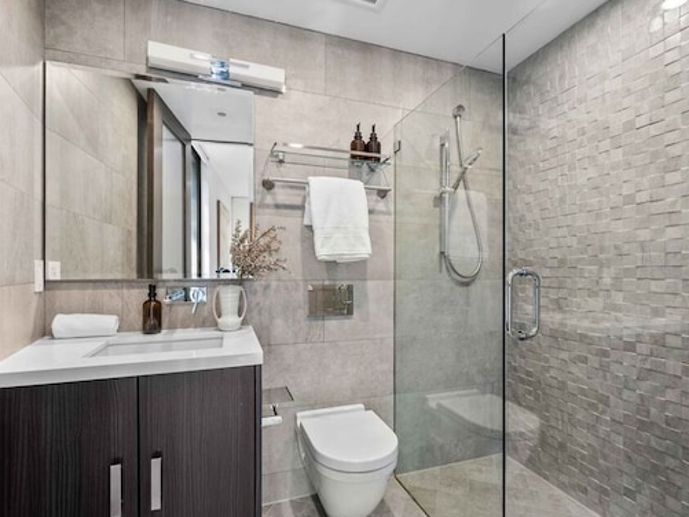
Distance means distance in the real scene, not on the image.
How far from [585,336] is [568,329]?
7 centimetres

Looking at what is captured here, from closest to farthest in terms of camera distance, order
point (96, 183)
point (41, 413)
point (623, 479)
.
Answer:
point (41, 413), point (623, 479), point (96, 183)

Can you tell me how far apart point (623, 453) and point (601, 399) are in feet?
0.64

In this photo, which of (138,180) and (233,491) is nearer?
(233,491)

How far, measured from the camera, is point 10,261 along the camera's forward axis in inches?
48.5

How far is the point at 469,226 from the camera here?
62.7 inches

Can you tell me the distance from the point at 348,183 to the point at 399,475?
163cm

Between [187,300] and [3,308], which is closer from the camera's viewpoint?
[3,308]

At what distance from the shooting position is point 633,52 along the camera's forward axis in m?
1.40

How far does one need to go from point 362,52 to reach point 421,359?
5.57 ft

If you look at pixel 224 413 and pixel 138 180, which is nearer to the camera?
pixel 224 413

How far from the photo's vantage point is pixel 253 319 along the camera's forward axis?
6.02 ft

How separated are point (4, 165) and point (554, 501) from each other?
2371mm

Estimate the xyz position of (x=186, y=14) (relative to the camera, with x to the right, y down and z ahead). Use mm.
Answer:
(-746, -1150, 1781)

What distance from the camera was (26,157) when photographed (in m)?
1.40

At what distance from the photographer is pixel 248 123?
1837mm

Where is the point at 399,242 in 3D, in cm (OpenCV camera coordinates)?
(31, -9, 209)

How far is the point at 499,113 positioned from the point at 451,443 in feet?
4.72

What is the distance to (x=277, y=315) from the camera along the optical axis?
187cm

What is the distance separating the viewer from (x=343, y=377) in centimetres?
198

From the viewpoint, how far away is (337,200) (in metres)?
1.86

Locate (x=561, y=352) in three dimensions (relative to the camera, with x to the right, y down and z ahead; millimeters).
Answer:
(944, 411, 1575)

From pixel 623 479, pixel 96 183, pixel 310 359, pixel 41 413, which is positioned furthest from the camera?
pixel 310 359
